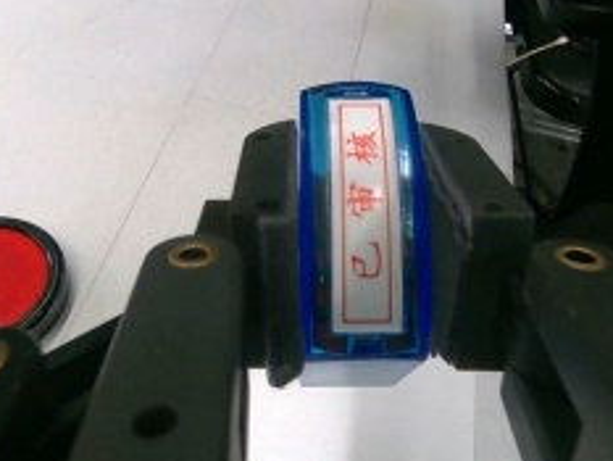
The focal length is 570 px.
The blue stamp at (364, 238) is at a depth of 8.1 cm.
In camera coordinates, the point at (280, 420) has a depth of 23.2 cm.
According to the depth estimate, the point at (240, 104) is 34.4 cm from the camera.
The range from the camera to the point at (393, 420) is 23.8 cm.
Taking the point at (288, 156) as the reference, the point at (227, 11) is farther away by 30.7 cm.
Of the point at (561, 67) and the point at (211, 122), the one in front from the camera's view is the point at (211, 122).
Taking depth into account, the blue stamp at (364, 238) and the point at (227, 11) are 35.9 cm apart.
